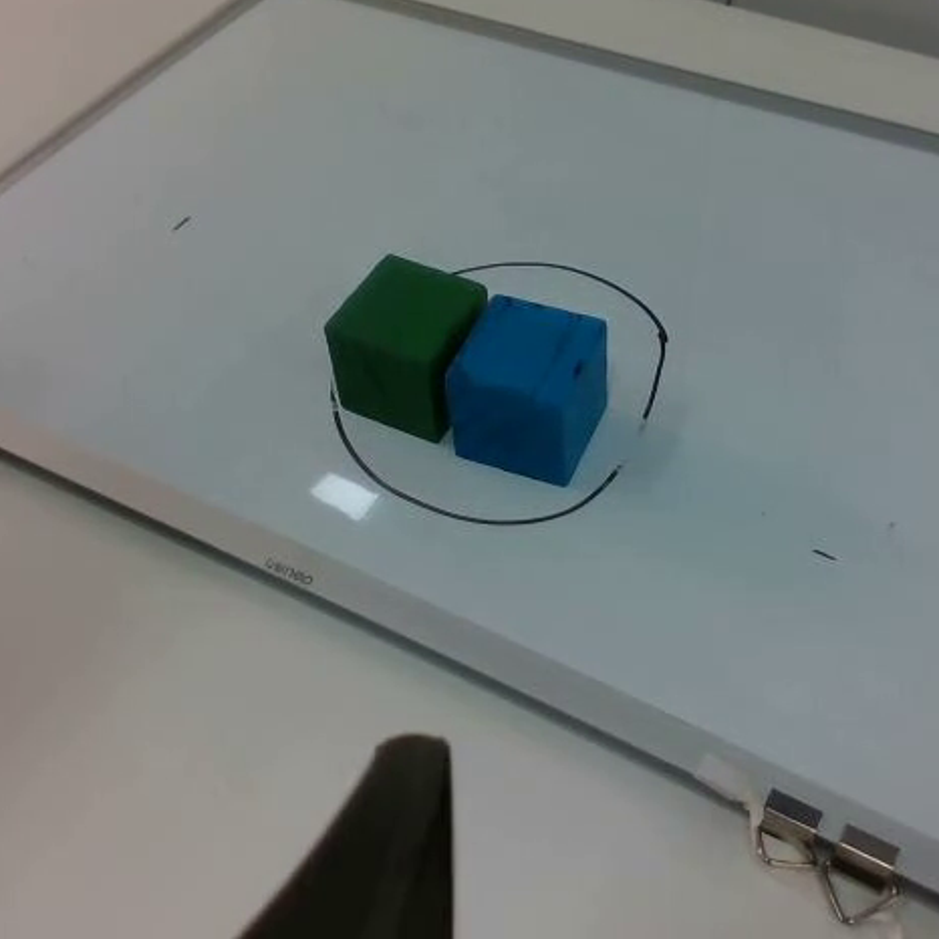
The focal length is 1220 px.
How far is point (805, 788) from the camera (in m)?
0.413
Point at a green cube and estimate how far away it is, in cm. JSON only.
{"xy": [399, 341], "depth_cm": 48.9}
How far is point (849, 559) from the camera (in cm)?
47.3
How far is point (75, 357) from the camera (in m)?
0.566
